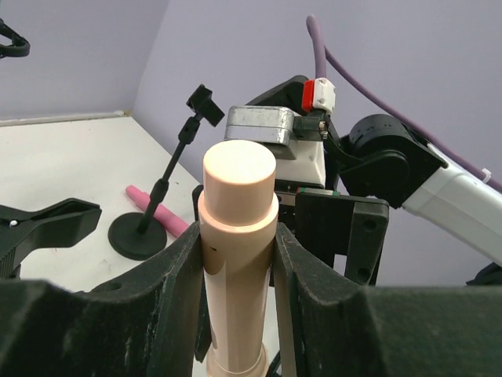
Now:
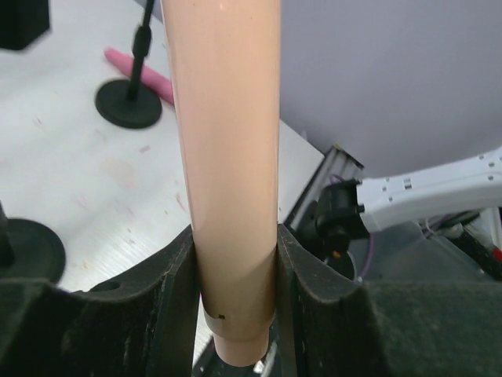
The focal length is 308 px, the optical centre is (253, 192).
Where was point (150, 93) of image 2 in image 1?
[158, 227]
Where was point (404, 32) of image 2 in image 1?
hidden
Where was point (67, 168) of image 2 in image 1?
hidden
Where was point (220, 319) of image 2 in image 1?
moved
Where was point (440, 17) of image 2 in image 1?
hidden
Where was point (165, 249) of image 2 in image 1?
on the gripper
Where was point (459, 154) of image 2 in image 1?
hidden
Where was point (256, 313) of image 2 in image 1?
moved
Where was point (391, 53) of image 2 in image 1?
hidden
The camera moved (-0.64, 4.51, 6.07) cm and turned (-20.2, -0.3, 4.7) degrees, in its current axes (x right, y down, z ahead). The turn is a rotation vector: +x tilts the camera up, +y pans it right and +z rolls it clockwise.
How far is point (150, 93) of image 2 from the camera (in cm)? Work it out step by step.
In image 1: (158, 227)
Lens distortion: small
Without the rotation = (158, 227) rotated by (20.2, 0.3, -4.7) degrees = (157, 125)
Parallax in y = 125 - 93 = 32 px
Pixels from centre = 125 - 192 = -67 px
Depth = (focal length × move down - pixels from centre × move ahead) / parallax = (308 × 4.51 - (-67) × 6.07) / 32 = (1389.08 - (-406.69)) / 32 = 1795.77 / 32 = 56.1 cm
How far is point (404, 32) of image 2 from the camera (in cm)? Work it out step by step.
In image 1: hidden, so can't triangulate
Depth by eye ≈ 55.0 cm
